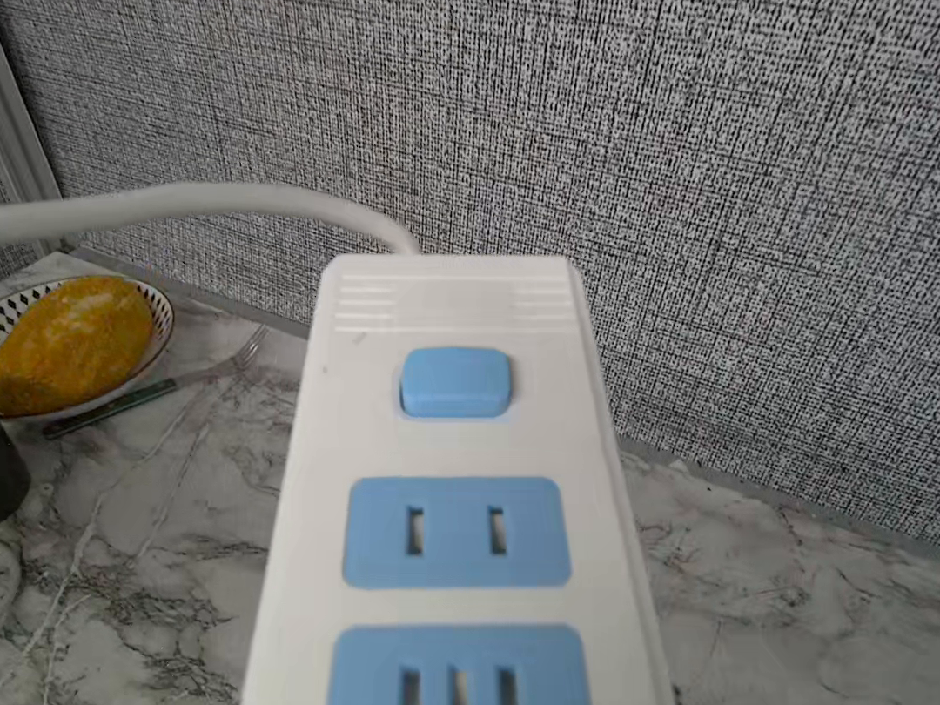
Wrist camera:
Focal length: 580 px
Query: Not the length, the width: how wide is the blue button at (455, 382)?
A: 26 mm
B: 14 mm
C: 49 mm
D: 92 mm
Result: B
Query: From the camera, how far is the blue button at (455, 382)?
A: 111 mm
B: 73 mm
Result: A
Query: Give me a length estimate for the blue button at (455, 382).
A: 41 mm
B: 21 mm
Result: B
